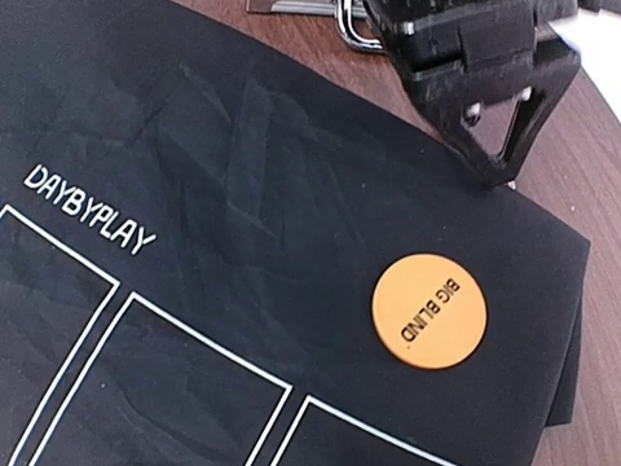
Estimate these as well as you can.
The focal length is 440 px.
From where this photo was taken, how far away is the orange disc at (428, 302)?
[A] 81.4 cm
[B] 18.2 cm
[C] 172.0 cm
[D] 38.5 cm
B
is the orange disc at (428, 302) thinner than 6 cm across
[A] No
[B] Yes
B
